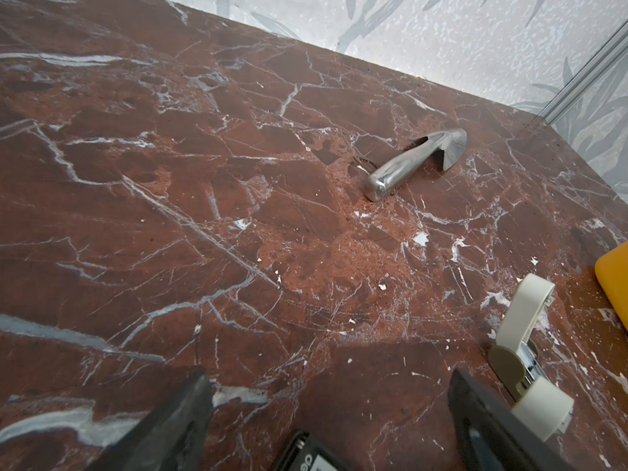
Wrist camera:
**What is the true 3D distance from the shiny metal trowel at [414, 167] to the spot at [525, 346]? [meters] Just the number.**
0.182

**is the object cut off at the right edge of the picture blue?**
no, it's yellow

**Depth order question: does the spot at pixel [328, 98] come after the shiny metal trowel at [414, 167] going away from the camera?**
yes

**What's the camera's distance to the spot at [525, 346]? [meters] Just the number.**
0.192

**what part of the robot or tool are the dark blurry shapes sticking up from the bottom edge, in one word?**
gripper

**what is distance of the spot at pixel [450, 442] to the camera
[meters] Just the number.**
0.165

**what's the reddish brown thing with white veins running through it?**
it's a marble-look surface that the objects are resting on.

